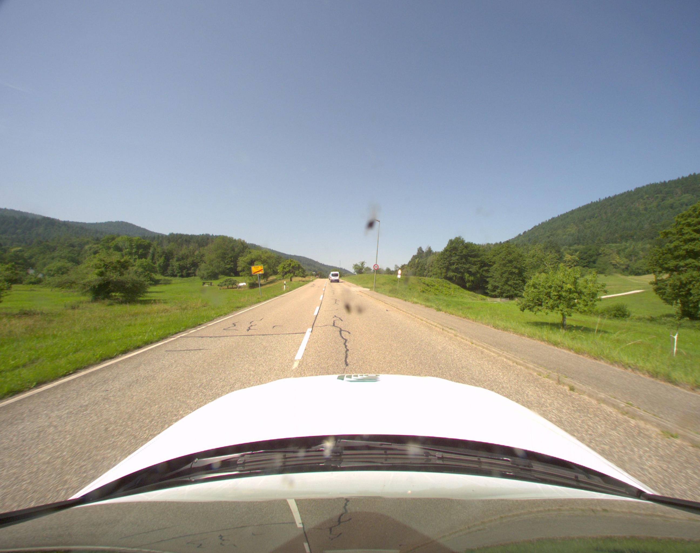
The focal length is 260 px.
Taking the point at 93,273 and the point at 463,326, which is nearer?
the point at 463,326

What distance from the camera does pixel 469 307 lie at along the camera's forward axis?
3671 cm

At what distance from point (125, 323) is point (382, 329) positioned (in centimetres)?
865

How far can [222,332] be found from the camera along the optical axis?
756 centimetres

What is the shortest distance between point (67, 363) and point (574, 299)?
85.7ft

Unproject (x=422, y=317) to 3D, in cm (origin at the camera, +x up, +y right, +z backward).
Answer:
(-147, 235, -915)

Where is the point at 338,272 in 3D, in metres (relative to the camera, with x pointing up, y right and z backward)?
(0.62, -3.73, -59.54)

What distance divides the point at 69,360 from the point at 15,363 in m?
0.87

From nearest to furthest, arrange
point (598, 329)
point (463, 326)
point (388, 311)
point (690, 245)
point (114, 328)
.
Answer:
point (463, 326), point (114, 328), point (388, 311), point (598, 329), point (690, 245)

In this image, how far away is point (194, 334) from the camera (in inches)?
295

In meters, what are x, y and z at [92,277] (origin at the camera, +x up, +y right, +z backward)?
(-0.44, -37.88, -37.83)

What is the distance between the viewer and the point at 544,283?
817 inches

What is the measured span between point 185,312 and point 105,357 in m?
6.64

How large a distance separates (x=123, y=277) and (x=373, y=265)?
134 ft

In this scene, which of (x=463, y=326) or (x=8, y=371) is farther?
(x=463, y=326)

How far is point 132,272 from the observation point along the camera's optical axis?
4294 centimetres

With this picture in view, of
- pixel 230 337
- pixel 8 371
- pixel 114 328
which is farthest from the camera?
pixel 114 328

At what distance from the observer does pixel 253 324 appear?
886cm

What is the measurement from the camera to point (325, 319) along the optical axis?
31.0ft

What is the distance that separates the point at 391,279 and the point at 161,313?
51.3m

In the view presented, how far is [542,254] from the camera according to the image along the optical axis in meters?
55.8

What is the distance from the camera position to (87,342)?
20.7 feet

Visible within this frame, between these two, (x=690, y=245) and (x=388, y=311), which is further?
(x=690, y=245)
